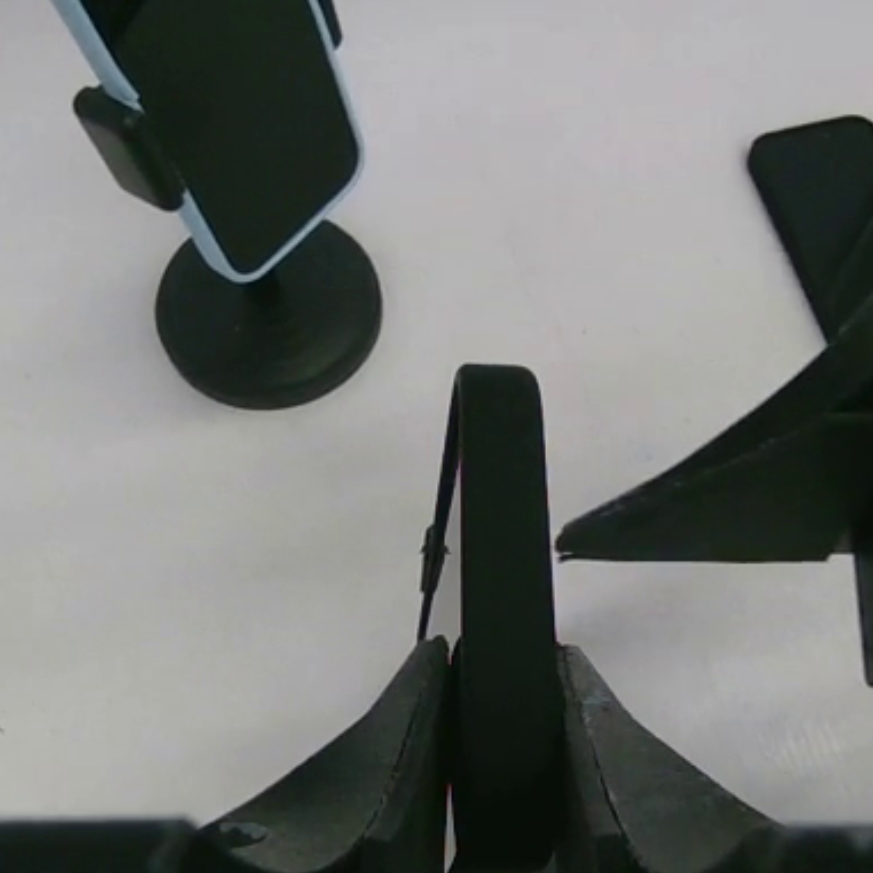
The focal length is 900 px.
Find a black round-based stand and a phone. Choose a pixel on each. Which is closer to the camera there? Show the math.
Black round-based stand: at (276, 340), depth: about 43.3 cm
Phone: at (230, 76), depth: about 27.4 cm
Comparison: 27.4 < 43.3
Answer: phone
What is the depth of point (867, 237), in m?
0.475
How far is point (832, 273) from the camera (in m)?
0.467
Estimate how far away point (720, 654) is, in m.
0.406
